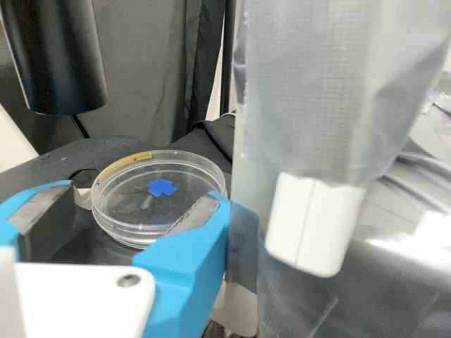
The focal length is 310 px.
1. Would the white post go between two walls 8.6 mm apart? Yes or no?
no
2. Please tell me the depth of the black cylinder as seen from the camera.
around 163 mm
